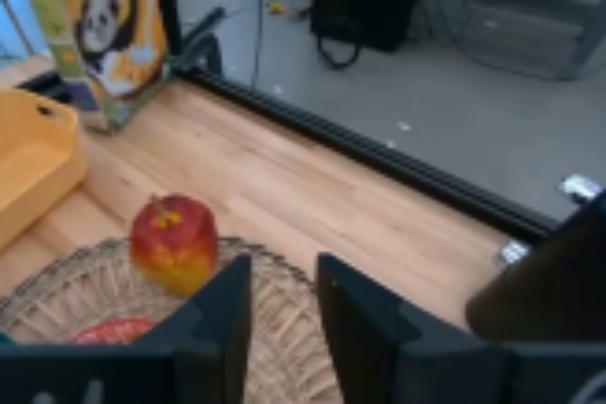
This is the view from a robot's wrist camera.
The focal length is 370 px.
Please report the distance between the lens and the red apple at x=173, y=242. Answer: 28.0 cm
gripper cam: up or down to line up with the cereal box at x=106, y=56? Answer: up
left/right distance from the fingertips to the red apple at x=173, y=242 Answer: left 7.3 cm
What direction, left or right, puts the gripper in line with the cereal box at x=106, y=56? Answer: left
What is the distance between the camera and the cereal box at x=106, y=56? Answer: 44.5 cm
